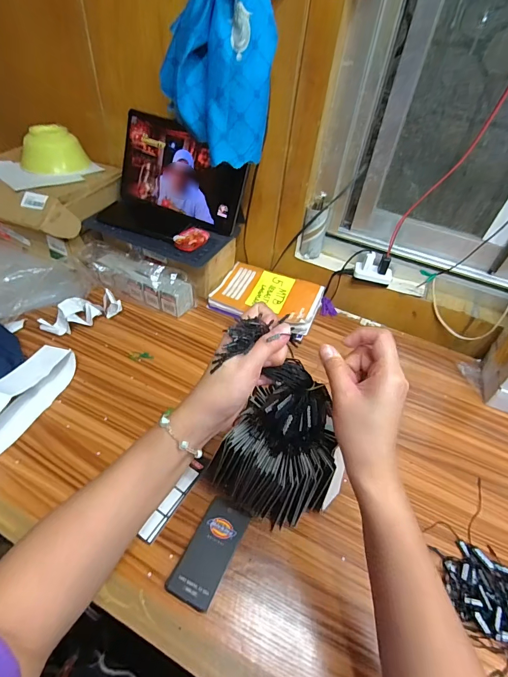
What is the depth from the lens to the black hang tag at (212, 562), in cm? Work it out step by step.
Opposite edges: (235, 509), (182, 602)
Real size across the view ≈ 12.4 cm
Size in the image = sqrt((235 - 182)^2 + (602 - 509)^2) = 107 px
Focal length ≈ 360 px
Distance = focal length * real size / size in the image = 360 * 12.4 / 107 = 41.7 cm
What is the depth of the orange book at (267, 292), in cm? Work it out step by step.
Opposite edges: (219, 284), (316, 313)
Real size across the view ≈ 21.0 cm
Size in the image = sqrt((316 - 219)^2 + (313 - 284)^2) = 101 px
Distance = focal length * real size / size in the image = 360 * 21.0 / 101 = 74.9 cm
